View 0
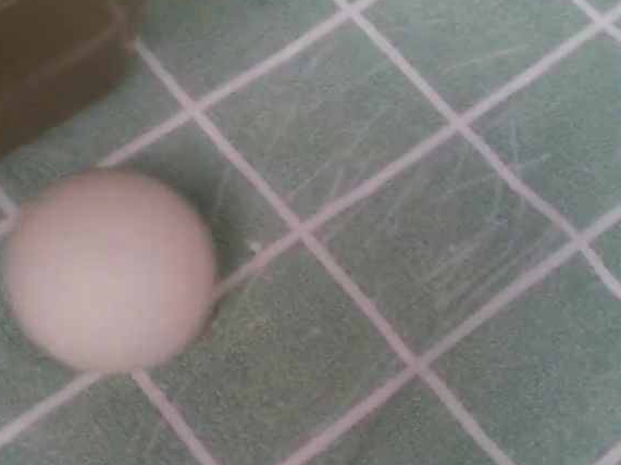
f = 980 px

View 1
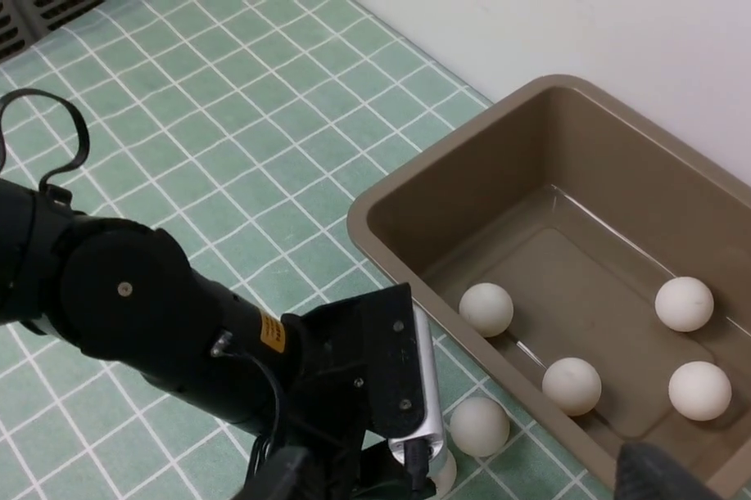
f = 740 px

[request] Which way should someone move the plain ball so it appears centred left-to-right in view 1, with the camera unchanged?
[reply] left
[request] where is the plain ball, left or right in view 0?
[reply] left
